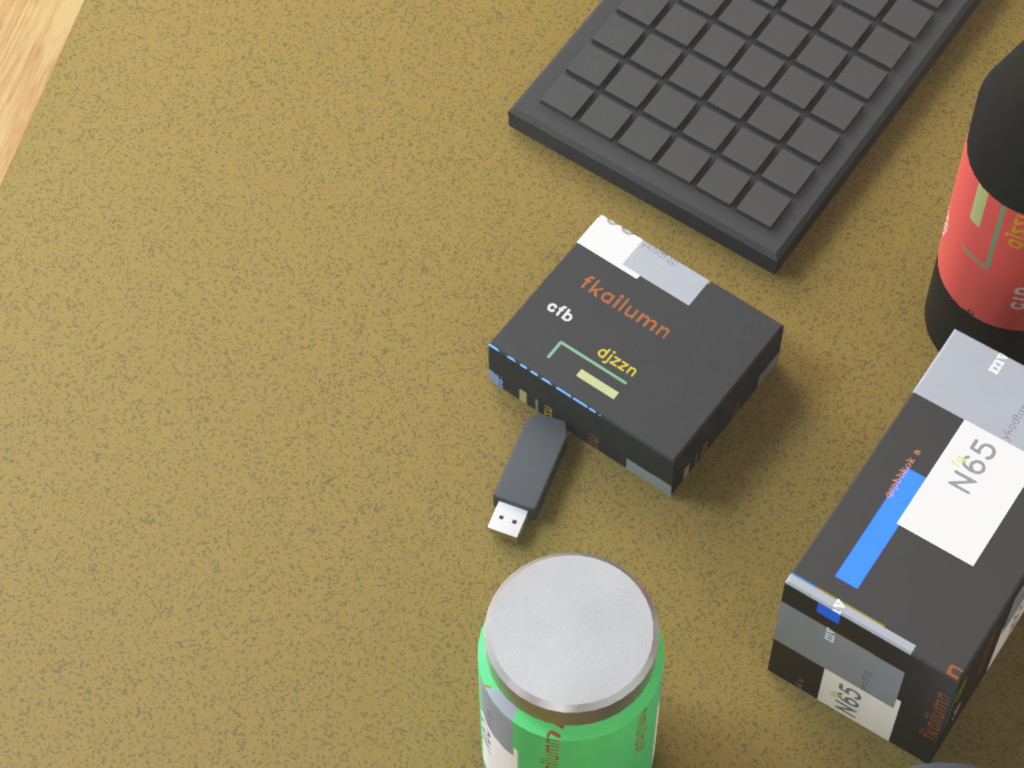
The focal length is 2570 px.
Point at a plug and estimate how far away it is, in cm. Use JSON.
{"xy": [528, 475], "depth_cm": 97.8}
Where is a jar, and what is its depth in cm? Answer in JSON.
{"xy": [570, 667], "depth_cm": 83.3}
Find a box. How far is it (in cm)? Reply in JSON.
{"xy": [917, 559], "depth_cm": 88.6}
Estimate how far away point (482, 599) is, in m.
0.963
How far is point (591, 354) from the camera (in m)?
0.983
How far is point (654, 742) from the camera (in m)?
0.905
